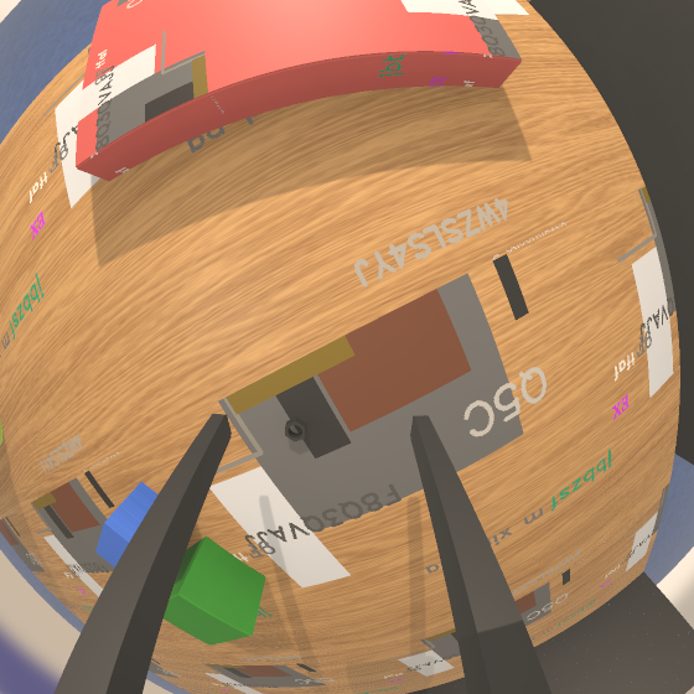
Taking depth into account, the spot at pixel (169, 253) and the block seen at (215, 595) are 0.19 m apart.
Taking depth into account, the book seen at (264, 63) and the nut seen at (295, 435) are 0.17 m apart.
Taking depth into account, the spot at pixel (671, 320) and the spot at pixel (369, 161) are 0.24 m apart.
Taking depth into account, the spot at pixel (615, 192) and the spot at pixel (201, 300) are 0.25 m apart.
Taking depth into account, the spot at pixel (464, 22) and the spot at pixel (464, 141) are 0.07 m apart.
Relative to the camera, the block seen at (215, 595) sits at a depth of 0.13 m.
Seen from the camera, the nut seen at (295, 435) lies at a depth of 0.14 m.
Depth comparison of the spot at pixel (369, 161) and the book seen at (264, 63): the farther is the spot at pixel (369, 161).
